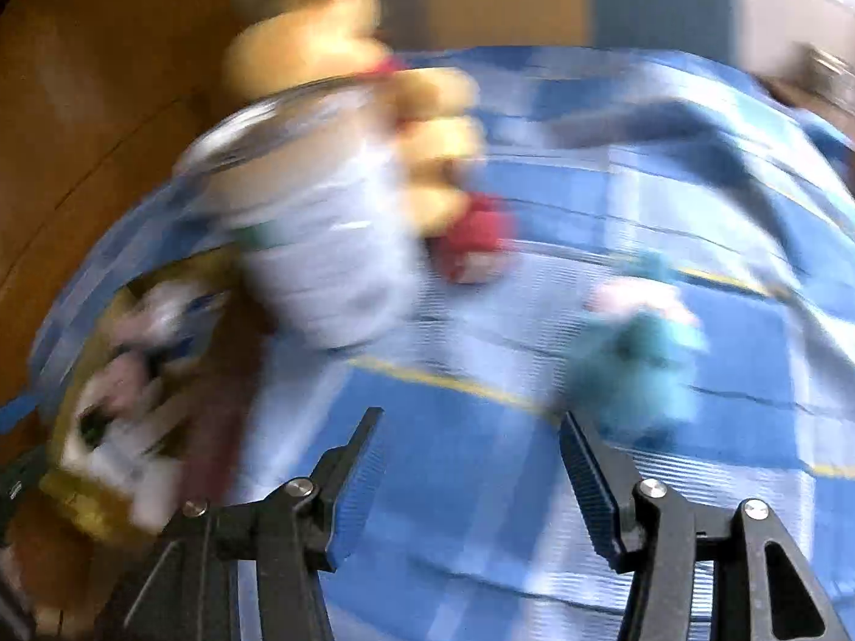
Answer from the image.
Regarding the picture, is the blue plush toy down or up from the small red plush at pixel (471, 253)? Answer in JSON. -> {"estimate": "down"}
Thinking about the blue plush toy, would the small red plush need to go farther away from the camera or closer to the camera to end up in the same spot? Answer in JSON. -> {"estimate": "closer"}
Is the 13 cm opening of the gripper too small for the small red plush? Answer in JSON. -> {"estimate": false}
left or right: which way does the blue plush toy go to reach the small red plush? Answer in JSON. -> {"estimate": "left"}
